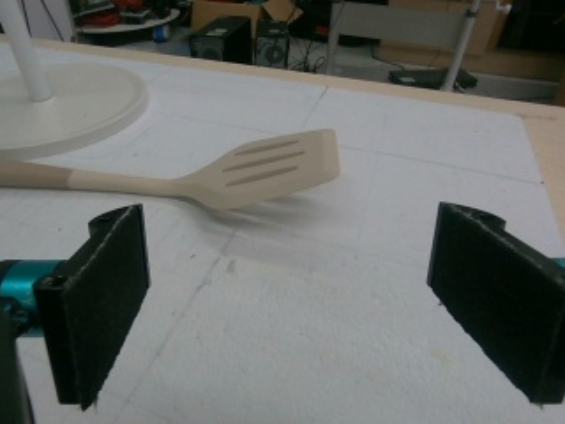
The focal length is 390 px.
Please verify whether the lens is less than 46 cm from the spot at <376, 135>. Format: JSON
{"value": true}
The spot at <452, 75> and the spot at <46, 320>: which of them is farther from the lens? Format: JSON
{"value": "spot at <452, 75>"}
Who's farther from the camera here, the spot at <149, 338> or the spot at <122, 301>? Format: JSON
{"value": "spot at <149, 338>"}
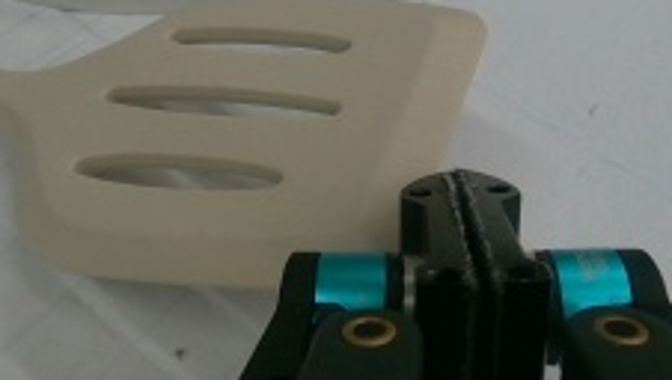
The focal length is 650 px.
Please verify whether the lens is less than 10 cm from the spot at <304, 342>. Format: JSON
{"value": true}
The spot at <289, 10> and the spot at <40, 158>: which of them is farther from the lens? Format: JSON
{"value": "spot at <289, 10>"}
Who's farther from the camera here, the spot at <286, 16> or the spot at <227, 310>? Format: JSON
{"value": "spot at <286, 16>"}
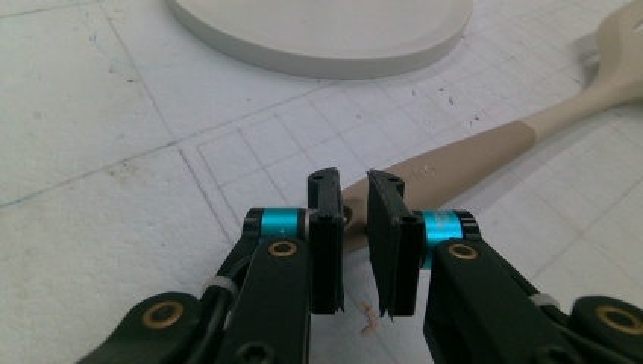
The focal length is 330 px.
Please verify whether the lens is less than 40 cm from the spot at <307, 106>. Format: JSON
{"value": true}
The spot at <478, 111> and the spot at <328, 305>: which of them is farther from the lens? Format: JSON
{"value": "spot at <478, 111>"}
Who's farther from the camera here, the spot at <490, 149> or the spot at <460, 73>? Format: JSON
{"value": "spot at <460, 73>"}
